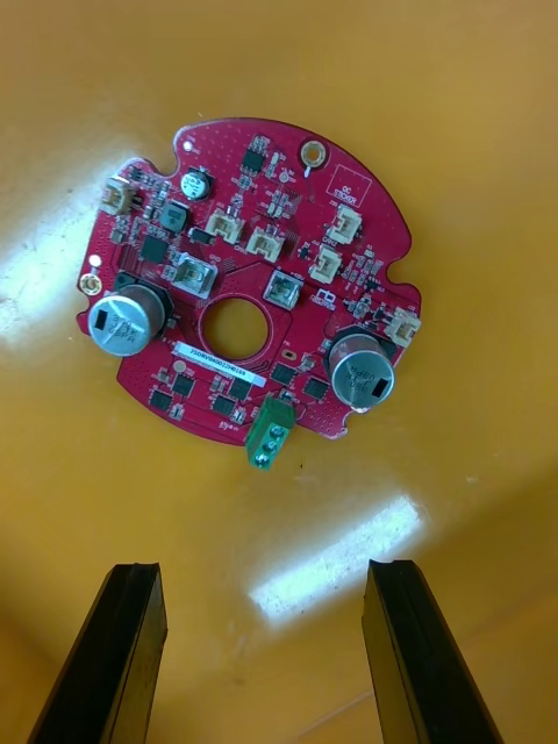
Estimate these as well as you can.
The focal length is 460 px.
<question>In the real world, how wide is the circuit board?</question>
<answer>9 cm</answer>
